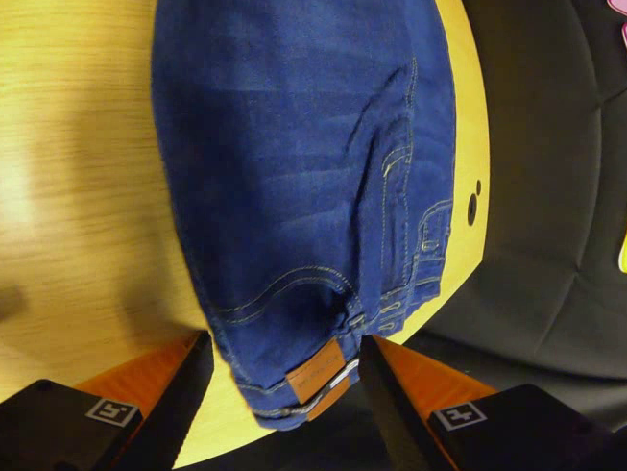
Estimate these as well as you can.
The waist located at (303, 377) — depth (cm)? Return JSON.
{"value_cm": 15.7}
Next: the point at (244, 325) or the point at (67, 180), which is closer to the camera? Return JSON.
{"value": "point at (67, 180)"}
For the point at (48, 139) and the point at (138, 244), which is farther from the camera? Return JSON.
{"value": "point at (138, 244)"}
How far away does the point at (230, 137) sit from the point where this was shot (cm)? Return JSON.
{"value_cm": 11.3}
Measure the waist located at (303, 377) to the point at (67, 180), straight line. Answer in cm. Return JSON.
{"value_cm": 15.8}
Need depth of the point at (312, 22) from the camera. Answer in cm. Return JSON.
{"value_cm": 12.5}
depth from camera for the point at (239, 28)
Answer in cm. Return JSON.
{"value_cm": 9.9}
